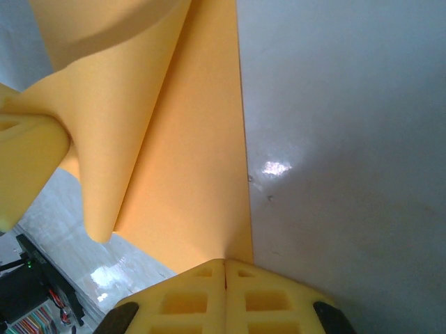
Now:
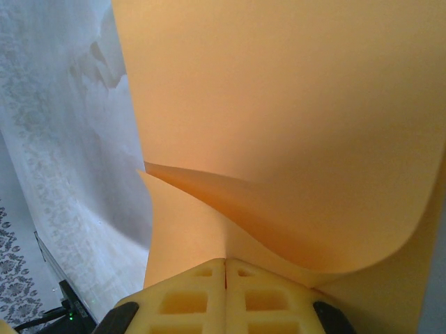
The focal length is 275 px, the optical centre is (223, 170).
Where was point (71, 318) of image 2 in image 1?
[29, 266]
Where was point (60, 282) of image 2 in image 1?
[17, 237]
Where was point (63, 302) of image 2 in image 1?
[21, 254]
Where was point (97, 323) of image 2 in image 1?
[56, 267]
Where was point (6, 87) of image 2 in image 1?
out of view
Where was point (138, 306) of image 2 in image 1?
on the gripper
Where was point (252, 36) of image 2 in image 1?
out of view
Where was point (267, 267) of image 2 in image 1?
moved
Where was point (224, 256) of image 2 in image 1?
moved
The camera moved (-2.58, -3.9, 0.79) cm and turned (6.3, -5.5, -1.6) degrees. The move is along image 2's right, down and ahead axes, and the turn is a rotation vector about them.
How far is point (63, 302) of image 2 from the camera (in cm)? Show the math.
Same point in image 1: (21, 254)
Lens distortion: small
Corrected for the turn = (21, 254) rotated by (-6.3, 5.5, 1.6) degrees = (50, 276)
Shift in y = 276 - 302 = -26 px
Pixels from centre = 276 - 170 = 106 px
Depth = (focal length * move down - pixels from centre * move ahead) / shift = (275 * (-3.9) - 106 * 0.79) / (-26) = (-1072.5 - 83.74) / (-26) = -1156.24 / (-26) = 44.5 cm
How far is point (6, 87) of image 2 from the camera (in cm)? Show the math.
Same point in image 1: out of view, so can't triangulate
Depth by eye ~ 31.1 cm
